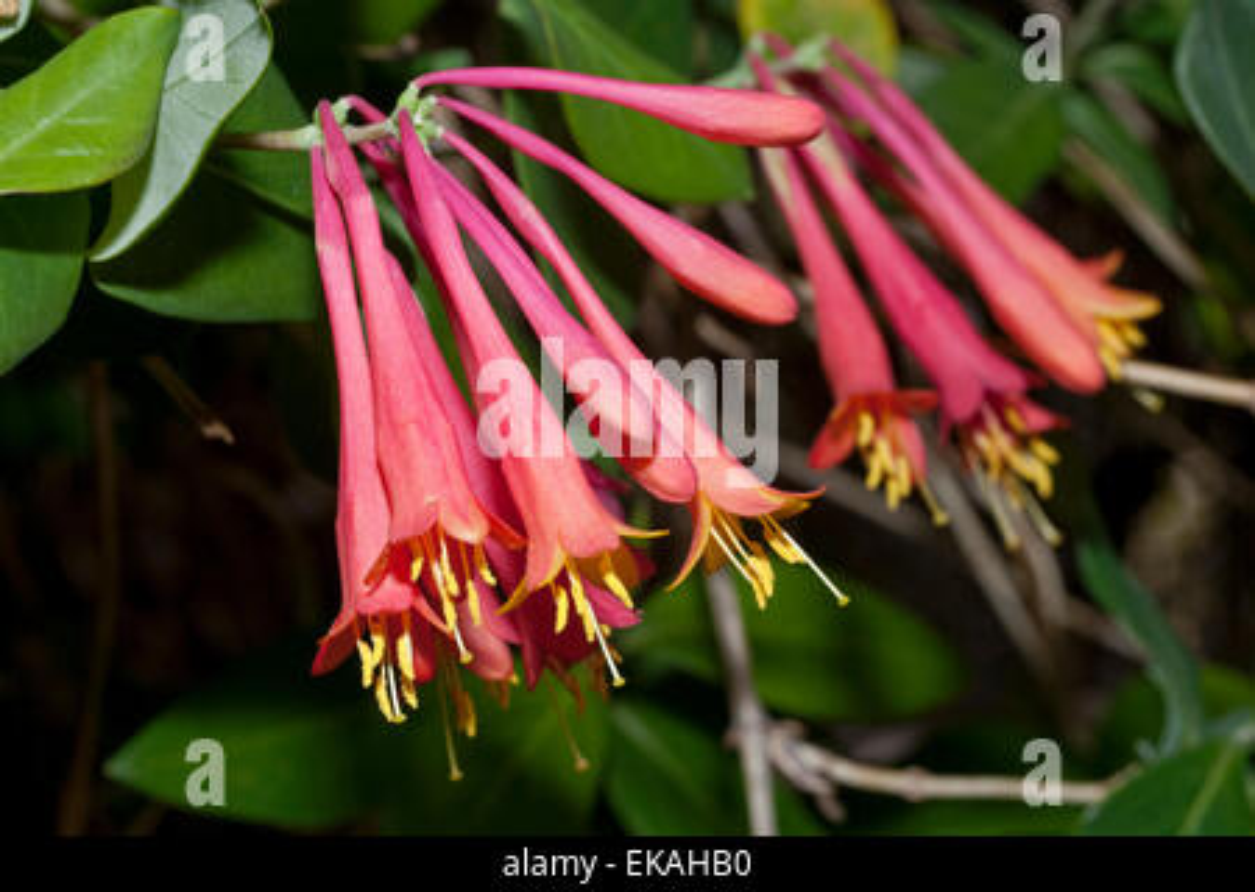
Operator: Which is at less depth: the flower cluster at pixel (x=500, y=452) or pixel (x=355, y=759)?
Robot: The flower cluster at pixel (x=500, y=452)
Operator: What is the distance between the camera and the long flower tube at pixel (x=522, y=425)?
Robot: 176 mm
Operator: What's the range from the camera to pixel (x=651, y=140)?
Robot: 219 mm
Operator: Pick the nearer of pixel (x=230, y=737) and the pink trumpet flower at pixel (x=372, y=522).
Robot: The pink trumpet flower at pixel (x=372, y=522)
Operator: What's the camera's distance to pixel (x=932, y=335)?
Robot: 239 mm
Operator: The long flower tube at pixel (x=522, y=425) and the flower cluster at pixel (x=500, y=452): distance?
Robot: 4 mm
